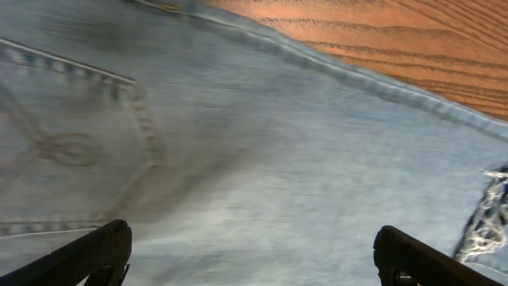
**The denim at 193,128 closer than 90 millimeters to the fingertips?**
no

